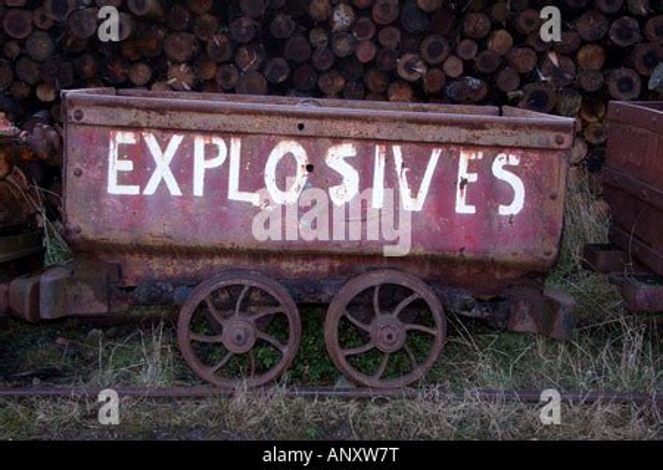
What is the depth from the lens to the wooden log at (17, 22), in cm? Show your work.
Edge pixels: (2, 24), (32, 24)
Physical span across the line of sight ≈ 22.5 cm
Span in the image = 32 - 2 = 30 px
Focal length ≈ 820 px
Depth = focal length · physical span / span in the image = 820 · 22.5 / 30 = 615.0 cm
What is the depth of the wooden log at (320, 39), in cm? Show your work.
Edge pixels: (308, 37), (328, 37)
Physical span across the line of sight ≈ 15.2 cm
Span in the image = 328 - 308 = 20 px
Depth = focal length · physical span / span in the image = 820 · 15.2 / 20 = 623.2 cm
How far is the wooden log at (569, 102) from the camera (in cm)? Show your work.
Edge pixels: (569, 88), (569, 117)
Physical span across the line of sight ≈ 22.3 cm
Span in the image = 117 - 88 = 29 px
Depth = focal length · physical span / span in the image = 820 · 22.3 / 29 = 630.6 cm
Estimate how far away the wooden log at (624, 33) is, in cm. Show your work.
Edge pixels: (608, 32), (640, 31)
Physical span across the line of sight ≈ 24.2 cm
Span in the image = √((640 - 608)² + (32 - 31)²) = 32 px
Depth = focal length · physical span / span in the image = 820 · 24.2 / 32 = 620.1 cm
